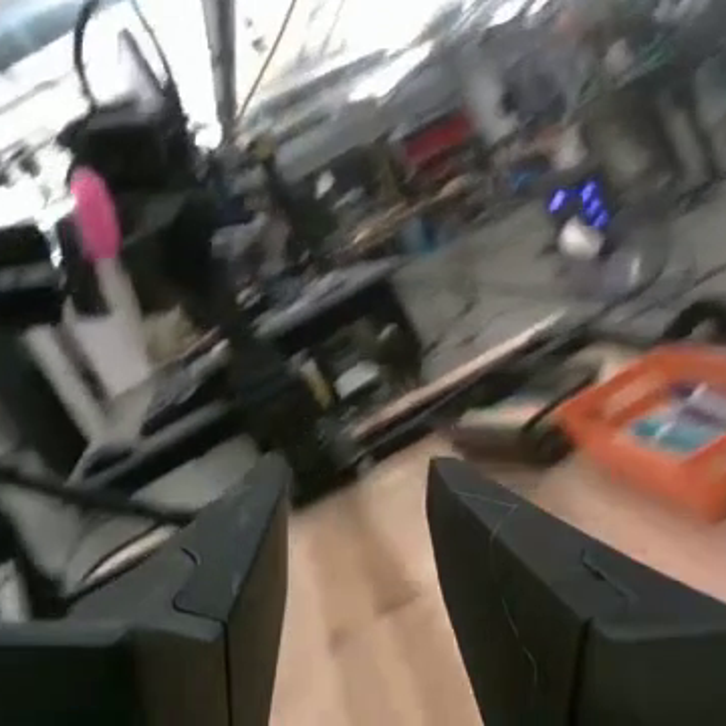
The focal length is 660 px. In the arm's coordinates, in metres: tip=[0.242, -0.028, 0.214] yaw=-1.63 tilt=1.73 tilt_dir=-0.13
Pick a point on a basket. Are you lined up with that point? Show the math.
Basket: at (706, 480)
Spot straight below the gripper: below the image
Error right in the image ~ 0.171 m
Error up in the image ~ 0.266 m
Image right, in the arm's axes = (cos(yaw), sin(yaw)) = (cos(-1.63), sin(-1.63)) = (-0.059, -0.998)
Image up, in the arm's axes = (-sin(yaw), cos(yaw)) = (0.998, -0.059)
Move = error right * image right + error up * image up = 0.171 * (-0.059, -0.998) + 0.266 * (0.998, -0.059) = (0.255, -0.186) m
Target = tip + move = (0.242, -0.028) + (0.255, -0.186) = (0.497, -0.214) m
Length of the move = sqrt(0.255**2 + (-0.186)**2) = 0.316 m
Lined up (within 0.02 m)? 0.316 >= 0.02, so no
